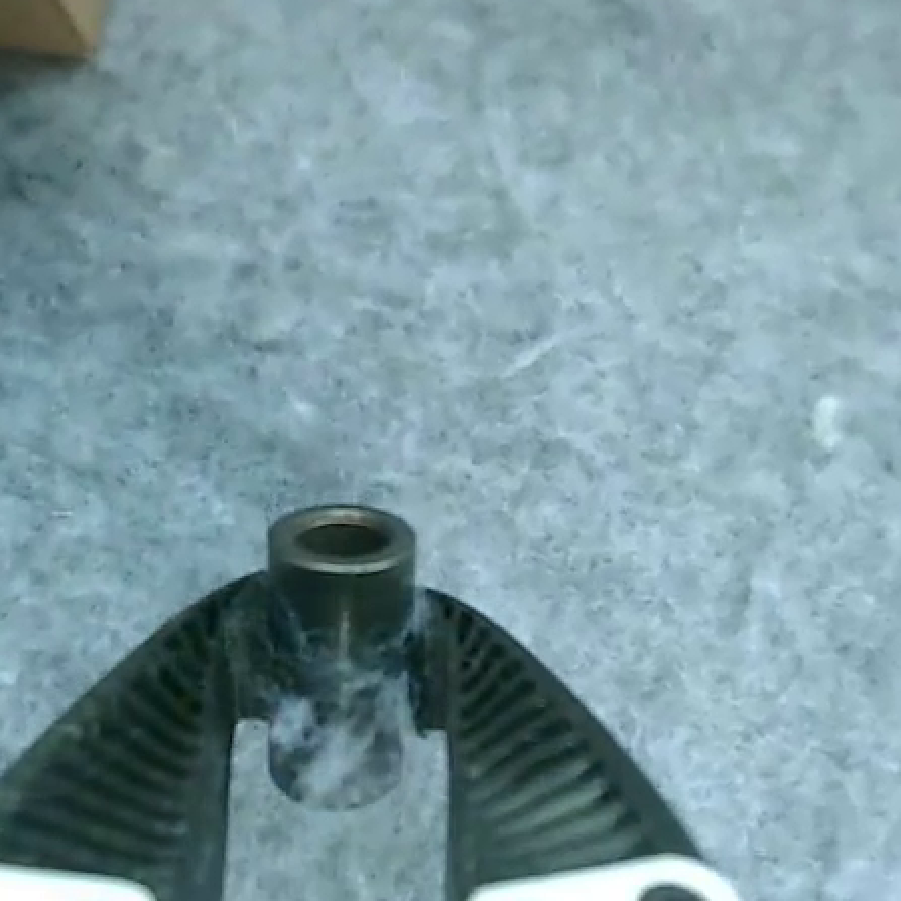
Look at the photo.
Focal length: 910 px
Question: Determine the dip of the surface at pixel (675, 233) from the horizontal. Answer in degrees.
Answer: 0°.

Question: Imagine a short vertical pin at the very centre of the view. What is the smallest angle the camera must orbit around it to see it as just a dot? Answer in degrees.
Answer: 6°.

